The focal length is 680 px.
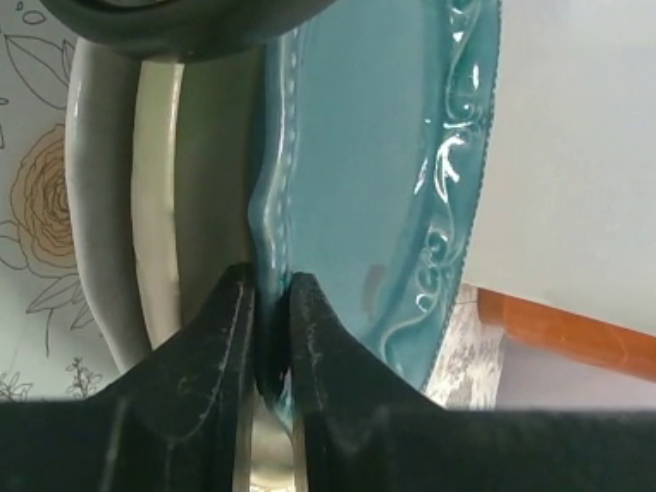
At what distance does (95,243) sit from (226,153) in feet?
0.103

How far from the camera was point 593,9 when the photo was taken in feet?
1.061

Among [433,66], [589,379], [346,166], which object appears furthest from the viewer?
[589,379]

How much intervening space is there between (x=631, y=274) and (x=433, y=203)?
115mm

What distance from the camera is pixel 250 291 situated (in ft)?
0.430

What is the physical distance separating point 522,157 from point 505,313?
1.083ft

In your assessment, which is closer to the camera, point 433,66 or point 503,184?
point 433,66

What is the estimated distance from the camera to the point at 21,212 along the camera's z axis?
15.9 centimetres

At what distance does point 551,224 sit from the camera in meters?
0.334

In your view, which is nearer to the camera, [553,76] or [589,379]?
[553,76]

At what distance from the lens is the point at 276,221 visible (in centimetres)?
13.7

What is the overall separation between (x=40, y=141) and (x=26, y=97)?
0.012 metres

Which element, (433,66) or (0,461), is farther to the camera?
(433,66)

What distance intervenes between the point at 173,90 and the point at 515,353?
0.799 m

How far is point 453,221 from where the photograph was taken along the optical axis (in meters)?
0.271

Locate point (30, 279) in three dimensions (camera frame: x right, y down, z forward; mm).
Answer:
(-75, 8, 165)

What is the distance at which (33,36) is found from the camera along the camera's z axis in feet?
0.496

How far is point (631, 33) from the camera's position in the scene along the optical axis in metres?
0.314

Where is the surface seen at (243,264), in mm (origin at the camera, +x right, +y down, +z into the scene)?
(-18, 4, 141)

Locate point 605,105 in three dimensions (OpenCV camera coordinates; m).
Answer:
(0.129, -0.066, 0.320)

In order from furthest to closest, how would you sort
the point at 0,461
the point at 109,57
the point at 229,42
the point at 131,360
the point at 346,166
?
1. the point at 346,166
2. the point at 131,360
3. the point at 109,57
4. the point at 229,42
5. the point at 0,461

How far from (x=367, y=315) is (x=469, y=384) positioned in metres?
0.467

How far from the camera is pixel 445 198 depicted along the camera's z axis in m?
0.267
